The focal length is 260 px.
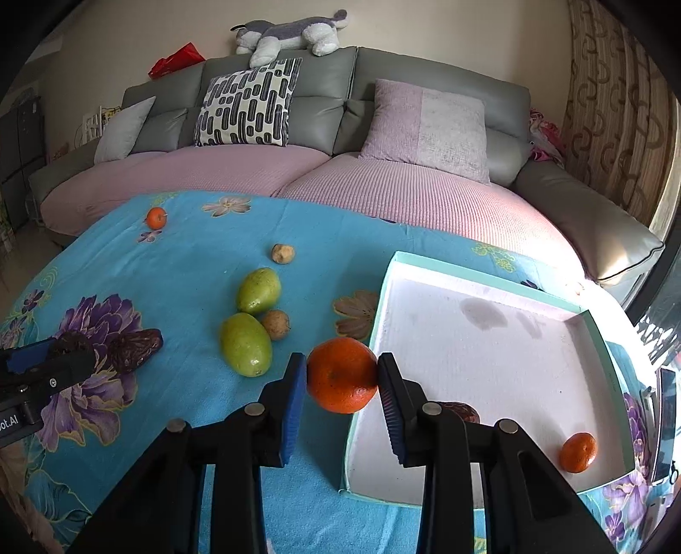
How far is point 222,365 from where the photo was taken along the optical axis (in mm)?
186

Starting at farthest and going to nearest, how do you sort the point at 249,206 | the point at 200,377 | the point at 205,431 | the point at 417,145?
1. the point at 417,145
2. the point at 249,206
3. the point at 200,377
4. the point at 205,431

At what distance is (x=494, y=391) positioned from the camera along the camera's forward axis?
18.2 centimetres

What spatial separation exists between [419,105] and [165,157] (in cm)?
86.6

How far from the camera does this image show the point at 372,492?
0.13 m

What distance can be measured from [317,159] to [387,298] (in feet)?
2.43

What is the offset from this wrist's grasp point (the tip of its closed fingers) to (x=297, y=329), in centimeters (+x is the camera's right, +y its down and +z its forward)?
(-3.8, -0.5, 9.5)

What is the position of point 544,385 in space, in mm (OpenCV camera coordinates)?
(199, 89, 184)

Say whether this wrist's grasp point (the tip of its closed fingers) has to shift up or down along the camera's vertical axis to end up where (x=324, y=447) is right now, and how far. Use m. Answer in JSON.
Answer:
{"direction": "down", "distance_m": 0.064}

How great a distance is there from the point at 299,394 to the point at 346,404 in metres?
0.03

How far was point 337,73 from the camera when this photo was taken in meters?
0.79

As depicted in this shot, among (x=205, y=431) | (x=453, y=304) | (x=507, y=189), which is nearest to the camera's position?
(x=205, y=431)

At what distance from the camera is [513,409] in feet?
0.55

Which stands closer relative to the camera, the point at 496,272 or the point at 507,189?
the point at 496,272

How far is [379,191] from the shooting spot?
1.594 ft

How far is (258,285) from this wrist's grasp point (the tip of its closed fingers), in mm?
124

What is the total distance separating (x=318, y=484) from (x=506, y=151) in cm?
108.7

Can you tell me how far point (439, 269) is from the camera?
10.54 inches

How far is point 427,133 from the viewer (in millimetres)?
632

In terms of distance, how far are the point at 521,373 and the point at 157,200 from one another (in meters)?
0.62

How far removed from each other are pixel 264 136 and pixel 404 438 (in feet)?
3.02

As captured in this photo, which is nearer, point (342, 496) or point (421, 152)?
point (342, 496)

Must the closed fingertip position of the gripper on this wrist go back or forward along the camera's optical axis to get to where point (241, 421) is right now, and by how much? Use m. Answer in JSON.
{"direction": "back", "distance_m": 0.059}

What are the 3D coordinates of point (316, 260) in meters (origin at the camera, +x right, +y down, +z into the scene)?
(-0.027, -0.038, 0.300)

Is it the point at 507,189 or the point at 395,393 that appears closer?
the point at 395,393

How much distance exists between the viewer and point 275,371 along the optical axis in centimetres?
18.9

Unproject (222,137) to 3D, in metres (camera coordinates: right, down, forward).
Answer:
(-0.411, -0.547, 0.732)
